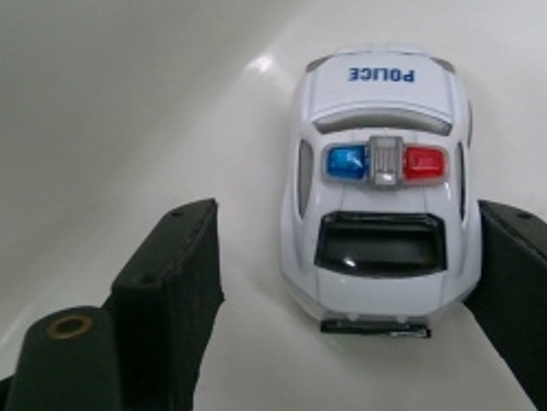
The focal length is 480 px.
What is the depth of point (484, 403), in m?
0.112
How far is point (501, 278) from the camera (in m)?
0.084
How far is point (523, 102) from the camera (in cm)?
12.2
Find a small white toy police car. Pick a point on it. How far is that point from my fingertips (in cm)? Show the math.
Where the fingertips would meet: pixel (339, 245), depth ≈ 11.2 cm
Small white toy police car: pixel (383, 216), depth ≈ 8.4 cm
Forward = object depth - fingertip depth = 8.4 - 11.2 = -2.8 cm
Right of the fingertips ≈ 0.5 cm
Down from the fingertips ≈ -0.7 cm
Distance = sqrt(forward^2 + right^2 + down^2) = sqrt((-2.8)^2 + 0.5^2 + (-0.7)^2) = 2.9 cm
